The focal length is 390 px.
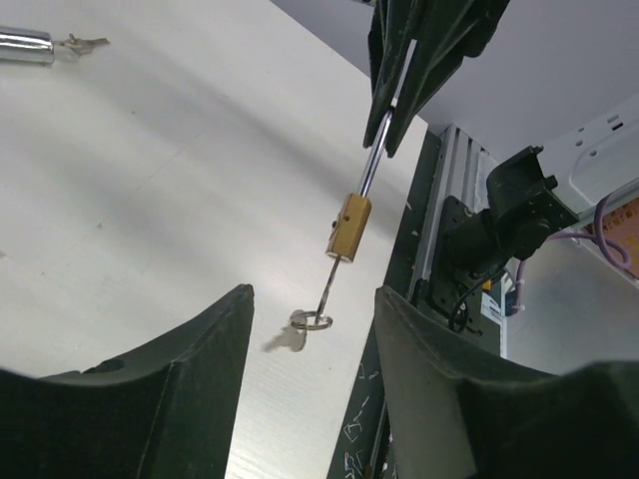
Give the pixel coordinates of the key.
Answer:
(328, 289)

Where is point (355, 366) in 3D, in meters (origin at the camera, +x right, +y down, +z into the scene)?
(0.030, 0.106, 0.338)

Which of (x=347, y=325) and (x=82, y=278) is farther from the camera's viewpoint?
(x=347, y=325)

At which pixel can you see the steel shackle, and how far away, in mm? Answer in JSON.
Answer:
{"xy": [374, 165], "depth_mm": 174}

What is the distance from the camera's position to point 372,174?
0.571 ft

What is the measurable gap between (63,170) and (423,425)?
32.3 cm

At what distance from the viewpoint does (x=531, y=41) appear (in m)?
0.578

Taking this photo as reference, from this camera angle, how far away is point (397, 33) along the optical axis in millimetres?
158

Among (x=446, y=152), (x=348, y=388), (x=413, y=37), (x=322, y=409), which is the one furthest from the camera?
(x=446, y=152)

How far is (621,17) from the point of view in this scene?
0.523 metres

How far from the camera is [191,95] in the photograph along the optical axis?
407 mm

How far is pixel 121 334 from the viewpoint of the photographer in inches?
10.16

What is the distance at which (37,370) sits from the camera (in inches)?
8.91

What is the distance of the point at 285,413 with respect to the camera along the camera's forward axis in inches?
11.29

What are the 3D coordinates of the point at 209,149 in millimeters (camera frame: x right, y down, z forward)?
(-111, -95, 381)

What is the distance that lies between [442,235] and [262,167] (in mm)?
239

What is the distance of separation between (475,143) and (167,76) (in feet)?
1.755

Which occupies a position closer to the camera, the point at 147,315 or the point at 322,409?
the point at 147,315

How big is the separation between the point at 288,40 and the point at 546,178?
15.86 inches
